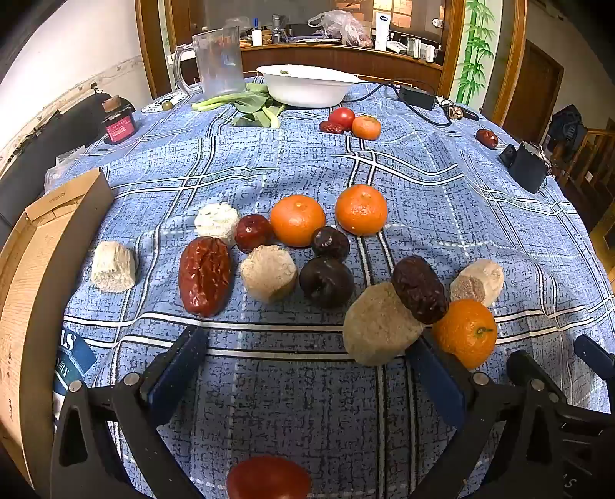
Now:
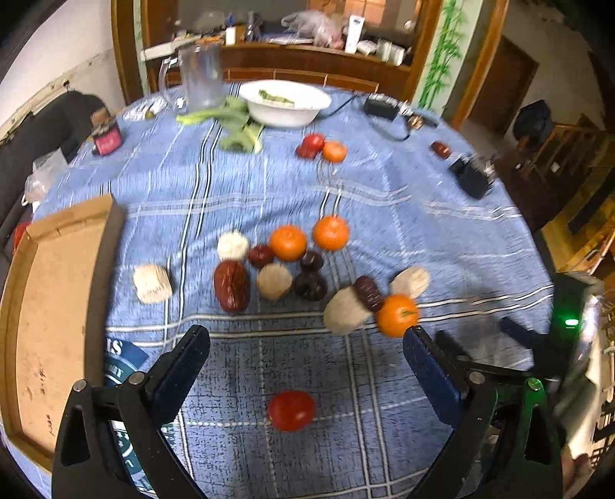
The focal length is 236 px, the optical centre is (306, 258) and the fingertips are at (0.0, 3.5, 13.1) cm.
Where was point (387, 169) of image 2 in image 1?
[431, 146]
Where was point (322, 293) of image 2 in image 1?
[343, 293]
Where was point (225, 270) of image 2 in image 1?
[193, 250]
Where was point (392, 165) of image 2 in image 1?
[436, 142]
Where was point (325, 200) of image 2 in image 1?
[355, 172]
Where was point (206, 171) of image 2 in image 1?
[210, 146]
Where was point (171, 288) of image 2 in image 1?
[133, 274]
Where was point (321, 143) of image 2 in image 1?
[351, 117]
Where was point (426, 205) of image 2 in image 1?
[481, 191]
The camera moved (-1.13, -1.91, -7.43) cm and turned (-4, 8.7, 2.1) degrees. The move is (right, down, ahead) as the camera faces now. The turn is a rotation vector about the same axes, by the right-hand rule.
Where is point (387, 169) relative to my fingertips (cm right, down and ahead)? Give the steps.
In image 1: (431, 146)
Lens distortion: too large to triangulate
Depth ≈ 29.0 cm
Right of the camera ≈ 10.9 cm
Down from the camera ≈ -12.0 cm
Offset = (right, down, depth) - fingertips = (10.9, -12.0, 29.0) - (0.0, 3.5, 13.1) = (10.9, -15.5, 15.9) cm
Would closing now pinch that exact spot? no
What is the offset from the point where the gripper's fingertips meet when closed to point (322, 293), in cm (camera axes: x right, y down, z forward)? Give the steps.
In image 1: (343, 293)
Lens distortion: small
Corrected for the turn = (343, 293) rotated by (4, -8.7, -2.1) degrees = (308, 275)
Disparity in y = 275 - 293 = -18 px
Pixels from centre = 275 - 258 = 17 px
Depth = (focal length · move down - pixels from centre · move ahead) / disparity = (236 · (-1.91) - 17 · (-7.43)) / (-18) = (-450.76 - (-126.31)) / (-18) = -324.45 / (-18) = 18.0 cm
Right of the camera = (x - centre x) · depth / focal length = (322 - 306) · 18.0 / 236 = 1.2 cm
Down from the camera = (y - centre y) · depth / focal length = (293 - 258) · 18.0 / 236 = 2.7 cm
Offset = (right, down, depth) - fingertips = (1.2, 2.7, 18.0) - (0.0, 3.5, 13.1) = (1.2, -0.8, 4.9) cm
Would closing now pinch that exact spot? no
